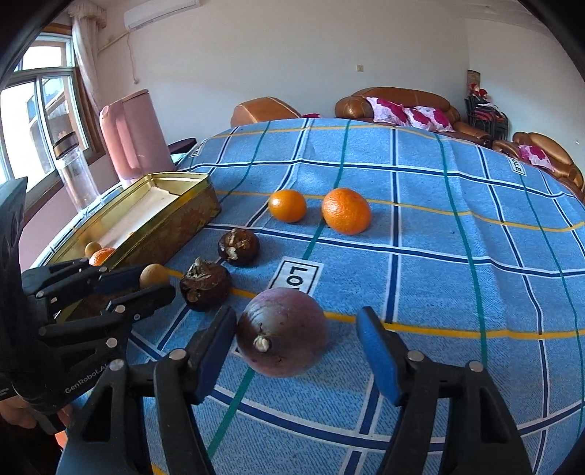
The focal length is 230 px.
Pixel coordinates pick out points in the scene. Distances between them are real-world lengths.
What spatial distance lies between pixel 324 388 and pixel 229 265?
134 mm

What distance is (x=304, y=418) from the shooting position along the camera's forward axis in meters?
0.10

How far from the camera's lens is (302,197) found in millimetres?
226

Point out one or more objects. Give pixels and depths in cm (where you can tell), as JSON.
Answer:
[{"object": "pink jug", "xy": [134, 135], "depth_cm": 30.9}, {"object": "large purple fruit", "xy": [282, 331], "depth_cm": 9.8}, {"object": "clear bottle", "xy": [75, 172]}]

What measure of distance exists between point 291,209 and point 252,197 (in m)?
0.10

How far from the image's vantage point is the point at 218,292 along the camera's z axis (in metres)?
0.16

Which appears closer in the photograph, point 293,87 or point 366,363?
point 366,363

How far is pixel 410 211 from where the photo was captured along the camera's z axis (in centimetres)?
22.7

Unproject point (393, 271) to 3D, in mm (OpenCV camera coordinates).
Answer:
(81, 16, 171)

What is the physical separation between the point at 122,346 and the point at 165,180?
12.17 inches

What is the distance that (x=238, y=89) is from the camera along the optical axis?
1852 mm

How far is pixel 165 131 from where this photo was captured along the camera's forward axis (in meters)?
1.87

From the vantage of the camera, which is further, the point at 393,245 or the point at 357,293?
the point at 393,245

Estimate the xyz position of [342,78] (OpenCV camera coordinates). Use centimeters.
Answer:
(55.3, -203.0, 201.9)

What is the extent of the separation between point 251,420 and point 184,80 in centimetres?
261.5

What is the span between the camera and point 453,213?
0.704ft

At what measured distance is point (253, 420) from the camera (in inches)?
4.01

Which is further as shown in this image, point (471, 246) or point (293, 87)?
point (293, 87)
